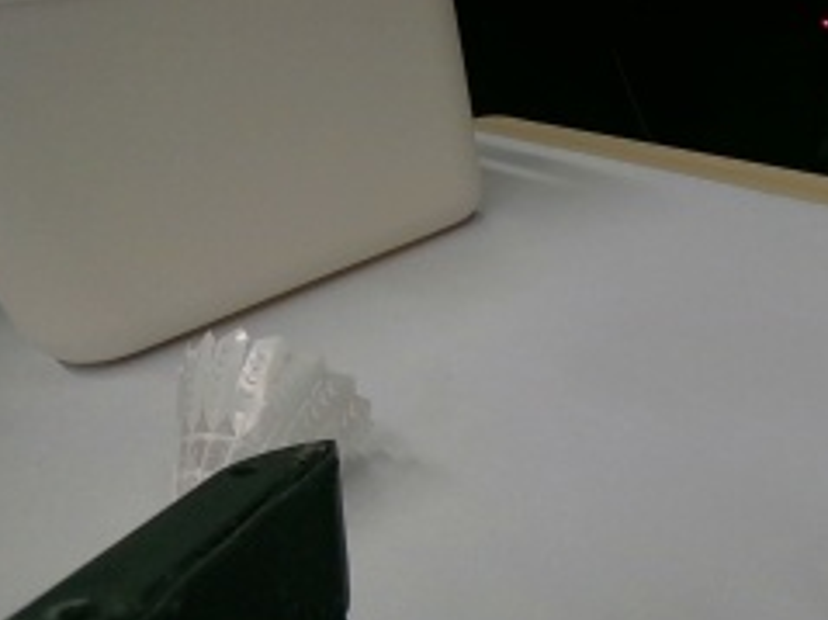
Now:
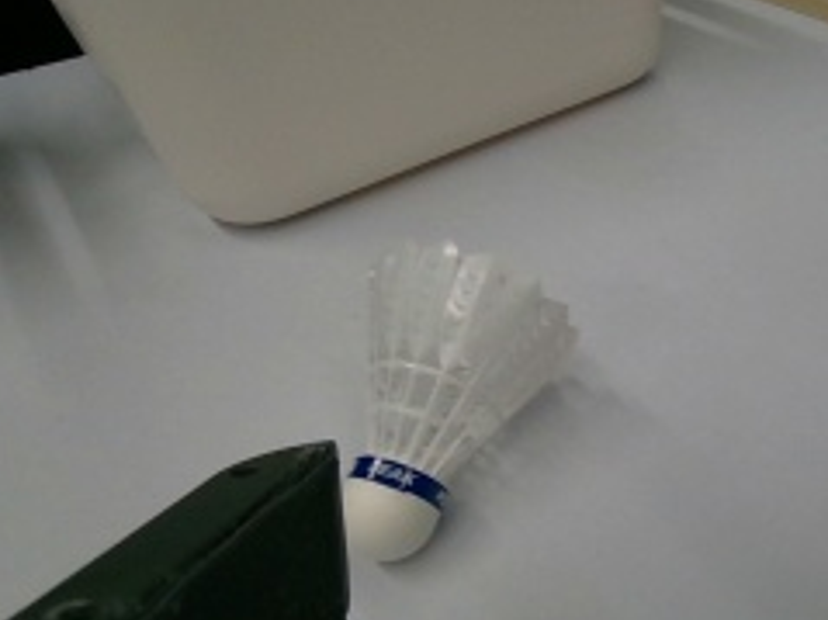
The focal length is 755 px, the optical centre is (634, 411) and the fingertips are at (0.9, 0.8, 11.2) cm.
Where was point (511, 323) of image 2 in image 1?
[298, 393]
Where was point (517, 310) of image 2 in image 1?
[304, 381]
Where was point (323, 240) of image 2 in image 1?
[163, 370]
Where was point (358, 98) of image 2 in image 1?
[192, 245]
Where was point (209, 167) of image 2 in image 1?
[51, 313]
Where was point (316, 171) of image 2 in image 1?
[156, 310]
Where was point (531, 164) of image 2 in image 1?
[363, 292]
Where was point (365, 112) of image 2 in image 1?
[200, 257]
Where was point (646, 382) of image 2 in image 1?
[444, 447]
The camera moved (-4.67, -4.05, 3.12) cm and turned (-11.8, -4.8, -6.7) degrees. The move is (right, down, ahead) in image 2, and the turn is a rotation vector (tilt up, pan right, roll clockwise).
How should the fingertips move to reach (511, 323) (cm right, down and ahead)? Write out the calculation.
Match in image 1: (298, 393)
Lens distortion: small
With the camera's turn undone = (298, 393) rotated by (11.8, 4.8, 6.7) degrees = (376, 202)
Shift in x = 376 − 511 = -135 px
Pixels from centre = 376 − 634 = -258 px
Depth = (focal length × move right − pixels from centre × move ahead) / shift = (755 × (-4.67) − (-258) × 3.12) / (-135) = (-3525.85 − (-804.96)) / (-135) = -2720.89 / (-135) = 20.2 cm
Right of the camera = (x − centre x) × depth / focal length = (511 − 634) × 20.2 / 755 = -3.3 cm
Down from the camera = (y − centre y) × depth / focal length = (323 − 411) × 20.2 / 755 = -2.4 cm
From the fingertips = (right, down, depth) − fingertips = (-3.3, -2.4, 20.2) − (0.9, 0.8, 11.2) = (-4.2, -3.2, 9.0) cm
Between the fingers? no
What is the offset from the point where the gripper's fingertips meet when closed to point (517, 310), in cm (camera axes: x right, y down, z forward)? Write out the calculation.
Match in image 1: (304, 381)
Lens distortion: small
With the camera's turn undone = (304, 381) rotated by (11.8, 4.8, 6.7) degrees = (382, 190)
Shift in x = 382 − 517 = -135 px
Pixels from centre = 382 − 634 = -252 px
Depth = (focal length × move right − pixels from centre × move ahead) / shift = (755 × (-4.67) − (-252) × 3.12) / (-135) = (-3525.85 − (-786.24)) / (-135) = -2739.61 / (-135) = 20.3 cm
Right of the camera = (x − centre x) × depth / focal length = (517 − 634) × 20.3 / 755 = -3.1 cm
Down from the camera = (y − centre y) × depth / focal length = (310 − 411) × 20.3 / 755 = -2.7 cm
From the fingertips = (right, down, depth) − fingertips = (-3.1, -2.7, 20.3) − (0.9, 0.8, 11.2) = (-4.0, -3.5, 9.1) cm
Between the fingers? no
